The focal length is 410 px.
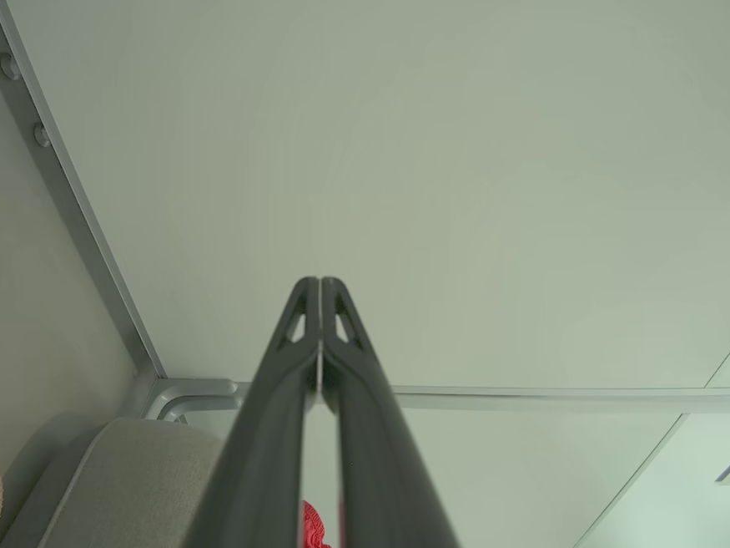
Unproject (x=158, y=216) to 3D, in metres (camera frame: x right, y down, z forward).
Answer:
(-0.339, -0.096, 0.629)

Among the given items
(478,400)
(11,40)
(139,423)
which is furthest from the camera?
(478,400)

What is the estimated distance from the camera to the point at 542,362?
2.773ft

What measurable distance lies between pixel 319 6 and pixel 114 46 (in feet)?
0.88

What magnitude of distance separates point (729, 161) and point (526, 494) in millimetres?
950

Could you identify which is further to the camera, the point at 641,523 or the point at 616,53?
the point at 641,523

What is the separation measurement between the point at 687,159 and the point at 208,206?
0.68m

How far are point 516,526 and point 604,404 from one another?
0.63m

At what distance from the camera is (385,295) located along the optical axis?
0.74 metres

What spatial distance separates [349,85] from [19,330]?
1.998 feet

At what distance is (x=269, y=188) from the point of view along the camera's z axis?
0.61 meters

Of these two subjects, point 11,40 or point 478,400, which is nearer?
point 11,40

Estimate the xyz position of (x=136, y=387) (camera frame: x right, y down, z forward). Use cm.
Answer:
(-52.9, 26.5, 88.6)

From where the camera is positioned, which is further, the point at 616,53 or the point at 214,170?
the point at 214,170

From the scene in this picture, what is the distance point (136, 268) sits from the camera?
2.272 ft

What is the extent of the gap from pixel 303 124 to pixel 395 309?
1.223ft

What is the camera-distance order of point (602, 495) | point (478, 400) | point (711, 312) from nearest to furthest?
1. point (711, 312)
2. point (478, 400)
3. point (602, 495)

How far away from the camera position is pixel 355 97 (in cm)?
53.0

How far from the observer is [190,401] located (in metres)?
0.93

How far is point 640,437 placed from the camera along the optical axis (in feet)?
3.26

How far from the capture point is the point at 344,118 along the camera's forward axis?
546 millimetres

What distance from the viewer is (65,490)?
0.51 metres

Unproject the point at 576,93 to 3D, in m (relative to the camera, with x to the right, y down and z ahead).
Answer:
(0.260, -0.223, 0.527)
